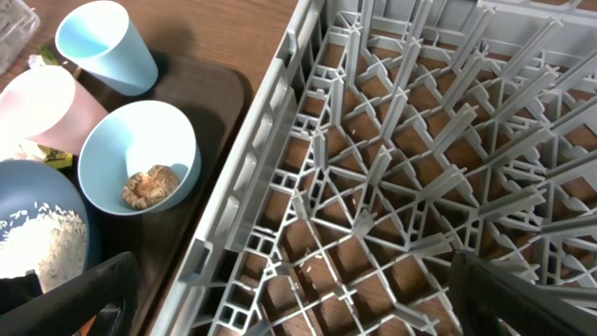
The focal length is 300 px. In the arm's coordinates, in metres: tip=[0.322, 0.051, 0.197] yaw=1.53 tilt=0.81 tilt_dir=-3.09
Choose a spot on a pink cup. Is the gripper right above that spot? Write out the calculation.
Pink cup: at (52, 112)
Going straight down, the gripper lands at: (316, 284)
Gap right in the picture ≈ -0.244 m
Gap up in the picture ≈ 0.148 m
Picture right, in the arm's axes = (cos(yaw), sin(yaw)) = (cos(1.53), sin(1.53)) = (0.041, 0.999)
Picture up, in the arm's axes = (-sin(yaw), cos(yaw)) = (-0.999, 0.041)
Move = gap right × picture right + gap up × picture up = -0.244 × (0.041, 0.999) + 0.148 × (-0.999, 0.041) = (-0.158, -0.238) m
Goal = tip + move = (0.322, 0.051) + (-0.158, -0.238) = (0.164, -0.187) m
Distance to move = √((-0.158)² + (-0.238)²) = 0.286 m
Lined up (within 0.02 m)? 0.286 ≥ 0.02, so no
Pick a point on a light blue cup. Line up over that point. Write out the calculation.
Light blue cup: at (110, 51)
Going straight down, the gripper lands at: (316, 284)
Gap right in the picture ≈ -0.197 m
Gap up in the picture ≈ 0.210 m
Picture right, in the arm's axes = (cos(yaw), sin(yaw)) = (cos(1.53), sin(1.53)) = (0.041, 0.999)
Picture up, in the arm's axes = (-sin(yaw), cos(yaw)) = (-0.999, 0.041)
Move = gap right × picture right + gap up × picture up = -0.197 × (0.041, 0.999) + 0.210 × (-0.999, 0.041) = (-0.218, -0.188) m
Goal = tip + move = (0.322, 0.051) + (-0.218, -0.188) = (0.104, -0.137) m
Distance to move = √((-0.218)² + (-0.188)²) = 0.288 m
Lined up already (within 0.02 m)? 0.288 ≥ 0.02, so no
